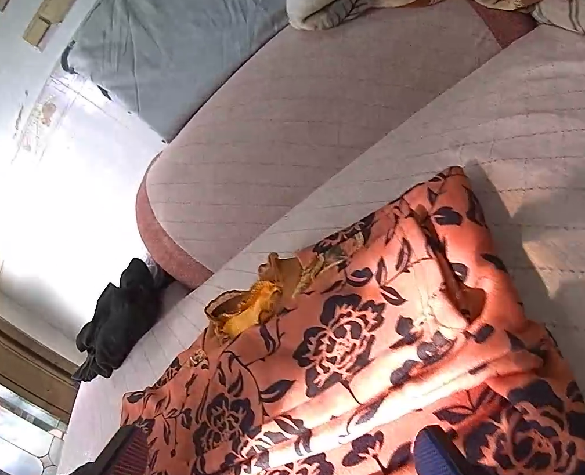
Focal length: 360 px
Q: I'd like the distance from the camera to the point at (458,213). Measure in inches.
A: 8.6 inches
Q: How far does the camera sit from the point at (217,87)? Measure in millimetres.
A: 606 millimetres
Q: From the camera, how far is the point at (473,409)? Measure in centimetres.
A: 14.4 centimetres
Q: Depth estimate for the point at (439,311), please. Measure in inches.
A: 7.4 inches
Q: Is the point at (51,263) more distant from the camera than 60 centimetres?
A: yes
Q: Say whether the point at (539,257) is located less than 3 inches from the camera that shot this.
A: no
